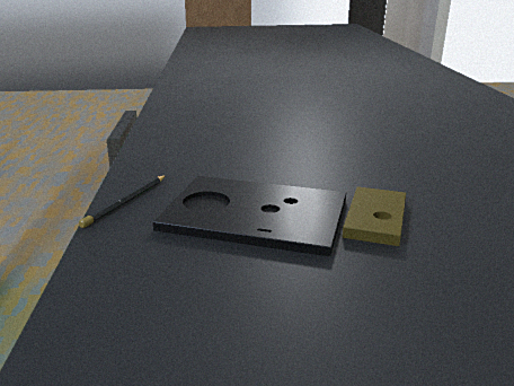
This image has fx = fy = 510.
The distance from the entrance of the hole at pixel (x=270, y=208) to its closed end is 0.4 cm.
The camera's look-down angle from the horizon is 24 degrees.
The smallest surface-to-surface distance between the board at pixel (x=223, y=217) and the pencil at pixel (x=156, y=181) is 3.6 cm.
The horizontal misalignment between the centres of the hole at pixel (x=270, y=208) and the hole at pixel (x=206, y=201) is 5.9 cm.
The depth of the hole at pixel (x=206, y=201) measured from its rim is 0.5 cm.
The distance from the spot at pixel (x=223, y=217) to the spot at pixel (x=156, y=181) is 11.2 cm.
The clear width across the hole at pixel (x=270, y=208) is 1.7 cm.
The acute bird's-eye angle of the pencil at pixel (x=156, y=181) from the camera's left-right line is 64 degrees.
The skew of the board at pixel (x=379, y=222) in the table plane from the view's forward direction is 17 degrees.
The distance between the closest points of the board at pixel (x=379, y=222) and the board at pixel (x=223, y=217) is 0.5 cm.
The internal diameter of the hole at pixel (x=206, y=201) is 4.3 cm.
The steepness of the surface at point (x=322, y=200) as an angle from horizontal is 0 degrees.
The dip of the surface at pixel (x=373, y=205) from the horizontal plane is 1 degree.
